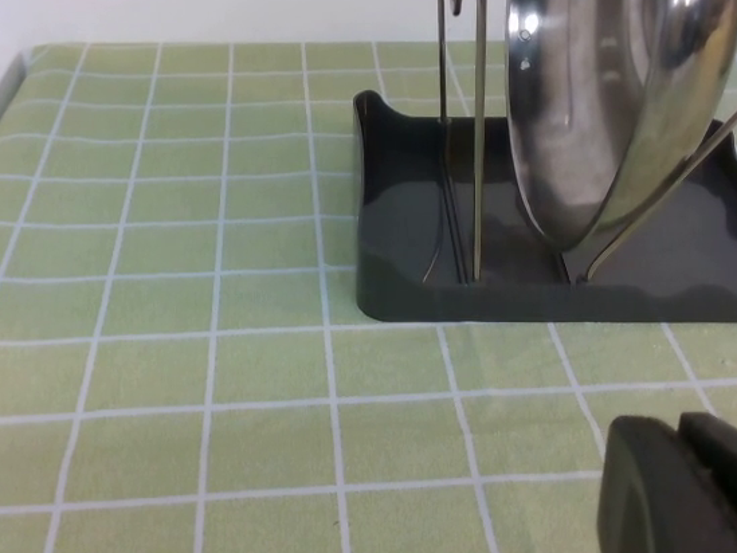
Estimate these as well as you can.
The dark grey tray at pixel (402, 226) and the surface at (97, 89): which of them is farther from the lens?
surface at (97, 89)
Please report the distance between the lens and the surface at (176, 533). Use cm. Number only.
30.2
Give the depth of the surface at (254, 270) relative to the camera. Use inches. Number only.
16.7
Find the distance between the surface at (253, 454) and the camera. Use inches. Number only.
13.0
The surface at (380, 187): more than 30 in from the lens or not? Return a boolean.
False
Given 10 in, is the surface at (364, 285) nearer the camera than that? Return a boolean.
False
